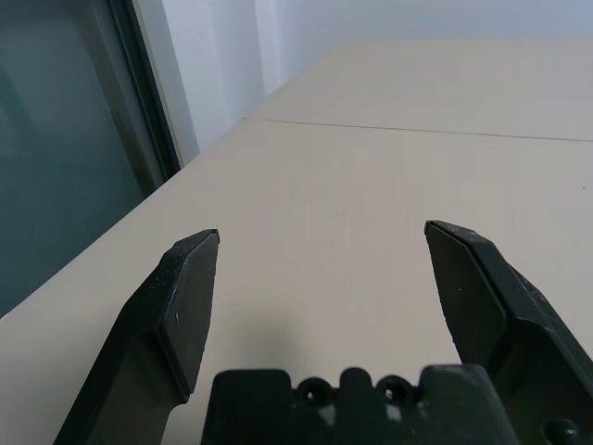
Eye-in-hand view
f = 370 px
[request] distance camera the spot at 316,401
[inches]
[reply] About 2.4 in.
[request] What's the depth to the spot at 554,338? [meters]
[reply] About 0.070 m.
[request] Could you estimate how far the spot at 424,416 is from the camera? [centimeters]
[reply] About 5.6 cm.
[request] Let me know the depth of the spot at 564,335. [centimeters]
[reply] About 7.0 cm.
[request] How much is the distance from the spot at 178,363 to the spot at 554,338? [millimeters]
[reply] About 79 mm.
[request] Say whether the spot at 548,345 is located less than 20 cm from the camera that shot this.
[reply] Yes.
